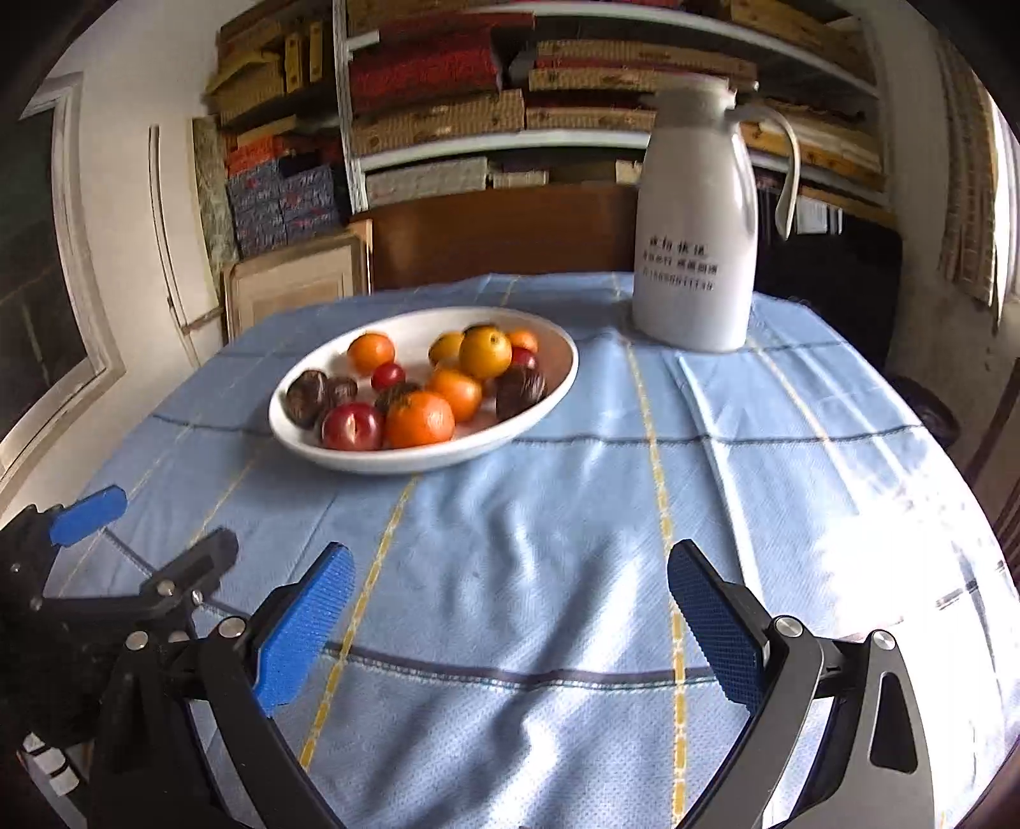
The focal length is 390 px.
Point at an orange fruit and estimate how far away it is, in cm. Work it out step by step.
Position in the image: (419, 418)
Endpoints: (386, 423), (452, 413)
Apparent size = √((452 − 386)² + (423 − 413)²) = 67 px
Real size ≈ 4.3 cm
Distance = focal length × real size / apparent size = 390 × 4.3 / 67 = 25.0 cm
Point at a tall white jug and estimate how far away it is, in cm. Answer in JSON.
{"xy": [695, 245], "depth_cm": 31.7}
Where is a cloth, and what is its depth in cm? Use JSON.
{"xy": [511, 669], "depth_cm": 14.9}
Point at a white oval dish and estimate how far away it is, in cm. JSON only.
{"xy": [412, 332], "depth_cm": 40.7}
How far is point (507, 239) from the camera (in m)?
1.067
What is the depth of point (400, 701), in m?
0.137
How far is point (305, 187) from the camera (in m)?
1.052
